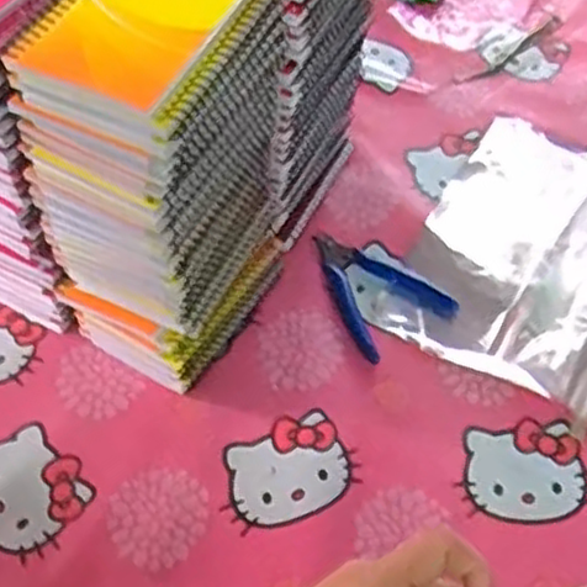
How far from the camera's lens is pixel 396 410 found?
0.602 m

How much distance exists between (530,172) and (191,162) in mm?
383

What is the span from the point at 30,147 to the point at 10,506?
0.767 feet

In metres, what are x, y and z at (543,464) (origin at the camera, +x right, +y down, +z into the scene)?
(0.168, 0.115, 0.588)

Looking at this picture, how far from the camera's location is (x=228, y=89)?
0.445m

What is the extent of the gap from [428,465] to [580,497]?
10.0cm

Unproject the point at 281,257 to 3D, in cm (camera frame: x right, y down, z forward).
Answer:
(-0.9, -2.7, 65.0)

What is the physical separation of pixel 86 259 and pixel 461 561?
281 millimetres

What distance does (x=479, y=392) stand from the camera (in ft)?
2.022

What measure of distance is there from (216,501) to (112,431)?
0.088m

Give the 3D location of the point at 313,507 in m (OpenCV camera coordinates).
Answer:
(0.013, 0.139, 0.559)

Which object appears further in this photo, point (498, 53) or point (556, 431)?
point (498, 53)

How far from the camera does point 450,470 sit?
578mm

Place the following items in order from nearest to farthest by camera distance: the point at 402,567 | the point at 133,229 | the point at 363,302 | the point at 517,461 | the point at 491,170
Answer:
the point at 402,567, the point at 133,229, the point at 517,461, the point at 363,302, the point at 491,170

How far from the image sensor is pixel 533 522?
561 millimetres

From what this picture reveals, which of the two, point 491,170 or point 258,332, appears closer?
point 258,332

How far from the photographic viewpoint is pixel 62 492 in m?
0.551

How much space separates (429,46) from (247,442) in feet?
1.476

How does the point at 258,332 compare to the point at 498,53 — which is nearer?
the point at 258,332

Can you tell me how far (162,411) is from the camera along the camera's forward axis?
59.2 centimetres

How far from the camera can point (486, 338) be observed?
63.4 centimetres

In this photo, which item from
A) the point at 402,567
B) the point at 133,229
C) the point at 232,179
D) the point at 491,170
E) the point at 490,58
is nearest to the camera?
the point at 402,567

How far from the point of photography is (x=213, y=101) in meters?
0.434
